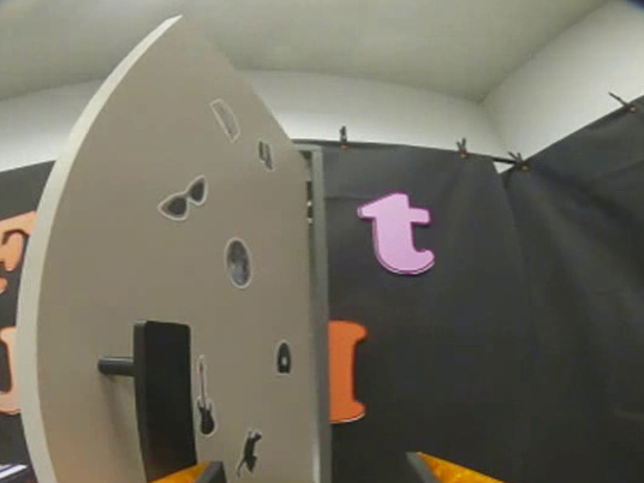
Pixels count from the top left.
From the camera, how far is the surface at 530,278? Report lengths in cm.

109.6 centimetres

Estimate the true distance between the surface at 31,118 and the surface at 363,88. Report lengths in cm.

166.2 centimetres

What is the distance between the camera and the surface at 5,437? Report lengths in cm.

68.8 centimetres

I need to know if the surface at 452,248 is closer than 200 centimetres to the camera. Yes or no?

yes

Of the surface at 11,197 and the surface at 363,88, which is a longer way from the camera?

the surface at 363,88

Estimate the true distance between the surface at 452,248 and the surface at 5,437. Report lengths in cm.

142.8 centimetres

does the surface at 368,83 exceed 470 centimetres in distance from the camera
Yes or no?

no

